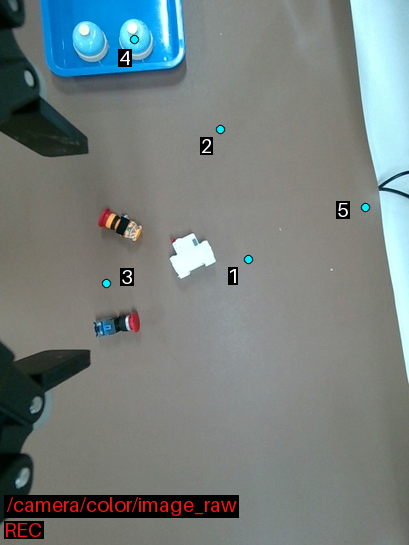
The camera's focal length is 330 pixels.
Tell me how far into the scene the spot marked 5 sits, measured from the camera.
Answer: I'd say 64.8cm.
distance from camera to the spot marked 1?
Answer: 64.4cm or so.
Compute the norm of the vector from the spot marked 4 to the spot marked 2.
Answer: That's roughly 22.6cm.
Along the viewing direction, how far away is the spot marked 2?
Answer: The camera is 64.7cm from the spot marked 2.
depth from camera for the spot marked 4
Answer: About 60.8cm from the camera.
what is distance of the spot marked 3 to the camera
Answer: Roughly 64.1cm.
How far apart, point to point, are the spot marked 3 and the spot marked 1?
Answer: ~27.9cm
